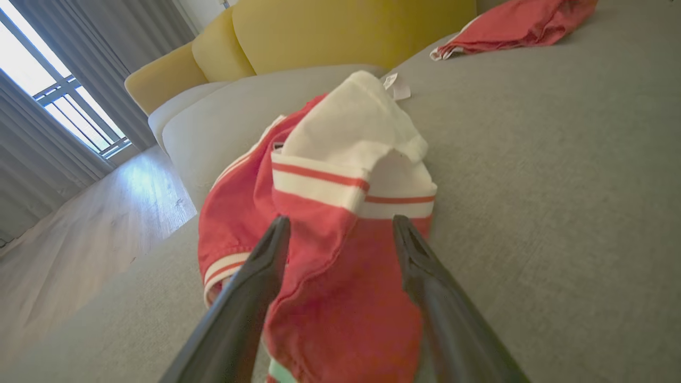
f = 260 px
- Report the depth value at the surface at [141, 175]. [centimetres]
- Close to 217.1 centimetres.
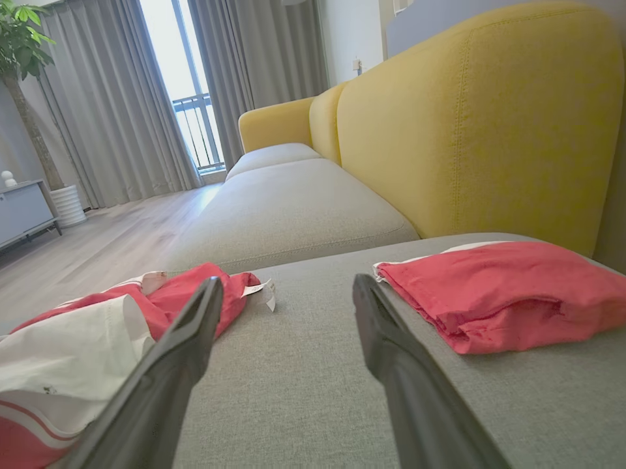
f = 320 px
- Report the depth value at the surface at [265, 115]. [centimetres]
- Close to 275.3 centimetres.
